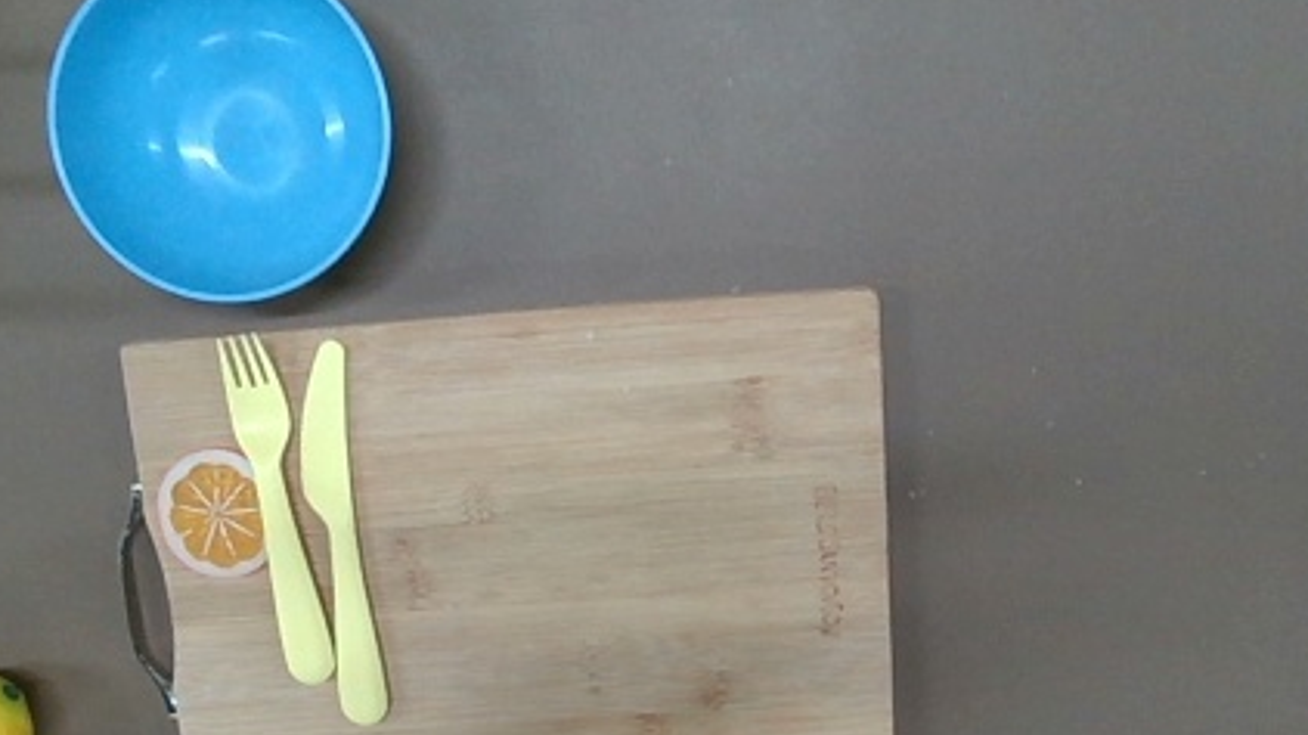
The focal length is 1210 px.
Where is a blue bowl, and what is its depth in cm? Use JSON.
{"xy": [215, 100], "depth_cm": 49.6}
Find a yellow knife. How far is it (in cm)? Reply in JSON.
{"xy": [323, 414], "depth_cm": 52.0}
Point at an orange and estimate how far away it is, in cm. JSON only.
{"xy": [209, 497], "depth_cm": 52.8}
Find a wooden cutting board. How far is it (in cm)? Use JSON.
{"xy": [621, 507], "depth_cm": 52.6}
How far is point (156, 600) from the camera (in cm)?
55.5
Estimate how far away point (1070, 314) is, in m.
0.518
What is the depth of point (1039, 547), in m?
0.538
